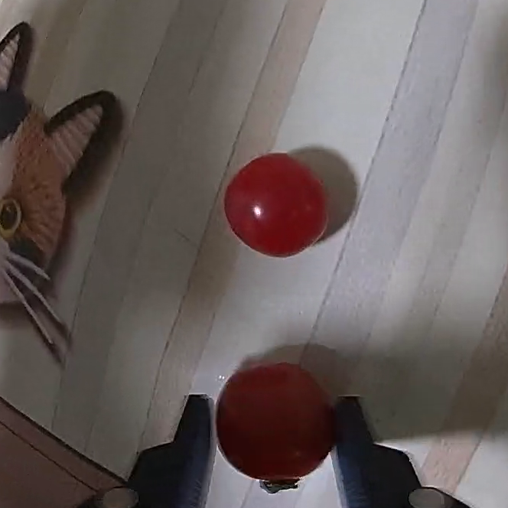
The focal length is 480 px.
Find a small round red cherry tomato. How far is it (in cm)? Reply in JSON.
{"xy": [272, 199], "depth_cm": 11.2}
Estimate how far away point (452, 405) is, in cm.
12.3
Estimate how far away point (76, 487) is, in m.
0.162
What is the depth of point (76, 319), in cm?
15.6
